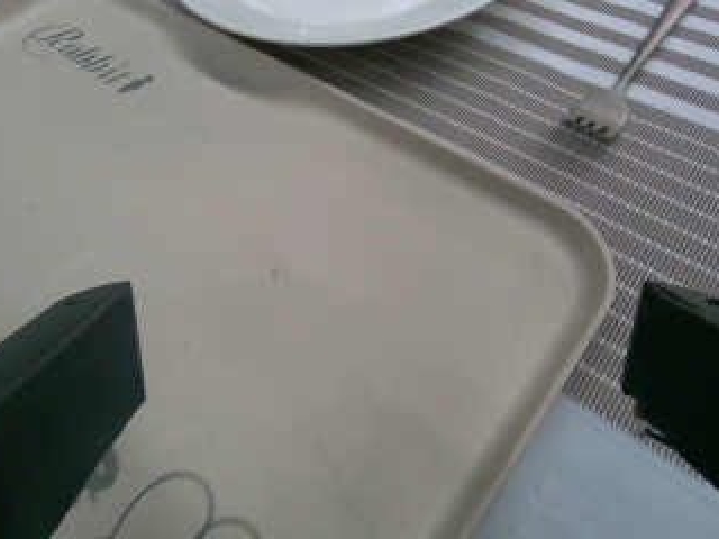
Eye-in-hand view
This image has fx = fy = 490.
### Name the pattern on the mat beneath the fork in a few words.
Brown and white stripes

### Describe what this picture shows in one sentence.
A beige tray with dark printed lettering sits on a table beside a white plate and a metal fork on a striped placemat, with dark gripper fingers at both sides.

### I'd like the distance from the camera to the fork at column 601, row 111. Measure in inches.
9.2 inches

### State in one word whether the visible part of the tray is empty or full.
Empty

